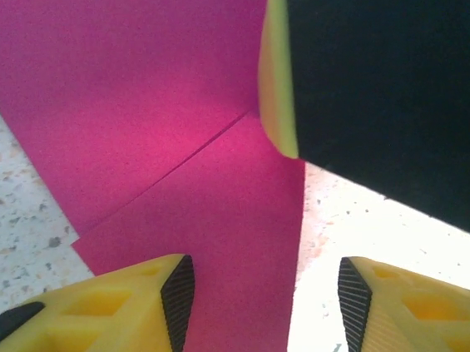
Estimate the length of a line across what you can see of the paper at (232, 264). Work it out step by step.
Physical size ≈ 7.5 cm
Edge pixels: (167, 176), (286, 337)
Apparent size = √((286 - 167)² + (337 - 176)²) = 200 px
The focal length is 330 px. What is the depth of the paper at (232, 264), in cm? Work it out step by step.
Depth = focal length × physical size / apparent size = 330 × 7.5 / 200 = 12.4 cm
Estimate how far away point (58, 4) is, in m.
0.112
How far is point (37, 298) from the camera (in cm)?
6.5
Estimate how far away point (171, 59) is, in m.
0.119
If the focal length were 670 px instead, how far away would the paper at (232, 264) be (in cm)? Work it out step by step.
Depth = focal length × physical size / apparent size = 670 × 7.5 / 200 = 25.1 cm
